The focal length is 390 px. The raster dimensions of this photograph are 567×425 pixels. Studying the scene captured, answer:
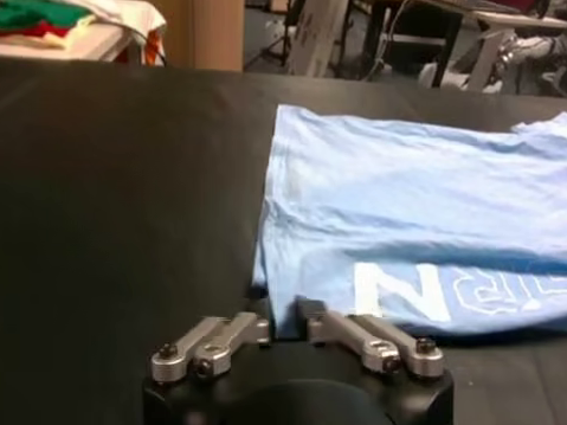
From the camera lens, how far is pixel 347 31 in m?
2.20

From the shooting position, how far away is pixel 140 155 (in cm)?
37.4

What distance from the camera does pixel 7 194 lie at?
0.997ft

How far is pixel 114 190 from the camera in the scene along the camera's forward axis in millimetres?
325

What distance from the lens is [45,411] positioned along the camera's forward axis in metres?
0.18

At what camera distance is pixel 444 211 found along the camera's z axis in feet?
1.13

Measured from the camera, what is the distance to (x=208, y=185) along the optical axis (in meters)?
0.35

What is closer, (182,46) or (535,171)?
(535,171)

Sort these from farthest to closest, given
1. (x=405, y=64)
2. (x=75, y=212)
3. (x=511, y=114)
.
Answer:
(x=405, y=64), (x=511, y=114), (x=75, y=212)

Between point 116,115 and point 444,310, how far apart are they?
1.283 feet

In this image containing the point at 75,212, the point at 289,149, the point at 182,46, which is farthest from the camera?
the point at 182,46

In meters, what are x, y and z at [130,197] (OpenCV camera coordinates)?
(-0.128, -0.013, 0.320)

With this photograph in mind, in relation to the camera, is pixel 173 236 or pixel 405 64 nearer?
pixel 173 236

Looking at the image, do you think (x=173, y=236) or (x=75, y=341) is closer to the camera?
(x=75, y=341)

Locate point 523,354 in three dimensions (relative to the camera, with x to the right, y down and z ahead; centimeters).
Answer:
(14.4, 8.5, 23.7)

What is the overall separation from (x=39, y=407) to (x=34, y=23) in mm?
635

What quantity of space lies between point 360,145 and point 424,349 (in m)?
0.30

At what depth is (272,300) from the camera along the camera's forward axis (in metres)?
0.25

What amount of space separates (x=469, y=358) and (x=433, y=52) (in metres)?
3.98

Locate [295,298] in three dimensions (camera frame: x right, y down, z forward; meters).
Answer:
(0.008, 0.058, 0.261)

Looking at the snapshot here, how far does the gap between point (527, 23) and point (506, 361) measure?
1.65 m

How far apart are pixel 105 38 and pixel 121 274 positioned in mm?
631

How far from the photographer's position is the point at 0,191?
0.30 metres
